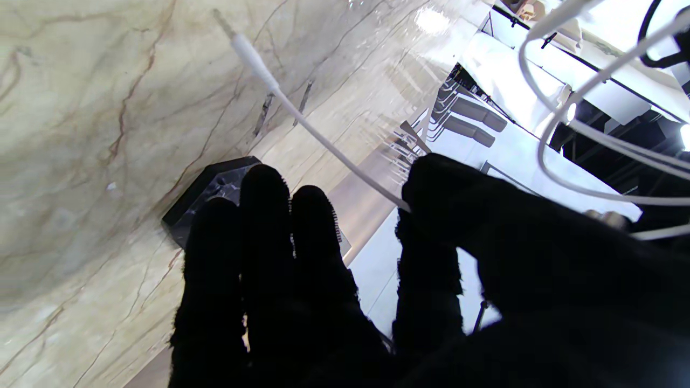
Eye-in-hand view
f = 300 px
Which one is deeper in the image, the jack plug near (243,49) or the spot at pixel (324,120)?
spot at pixel (324,120)
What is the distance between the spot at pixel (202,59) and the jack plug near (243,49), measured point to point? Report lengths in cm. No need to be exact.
3
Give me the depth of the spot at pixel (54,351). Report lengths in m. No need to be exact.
0.21
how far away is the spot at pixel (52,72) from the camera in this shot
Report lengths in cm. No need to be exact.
10
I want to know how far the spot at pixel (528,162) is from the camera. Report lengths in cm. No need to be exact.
116
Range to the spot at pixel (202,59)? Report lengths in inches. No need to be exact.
6
